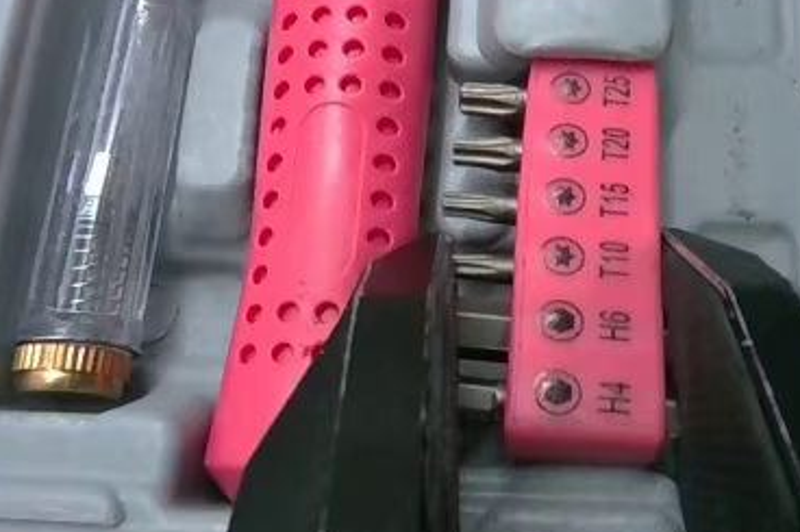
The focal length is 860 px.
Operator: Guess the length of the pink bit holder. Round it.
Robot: 0.05m
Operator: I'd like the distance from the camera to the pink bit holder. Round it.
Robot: 0.10m
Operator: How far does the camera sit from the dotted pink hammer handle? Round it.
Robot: 0.10m
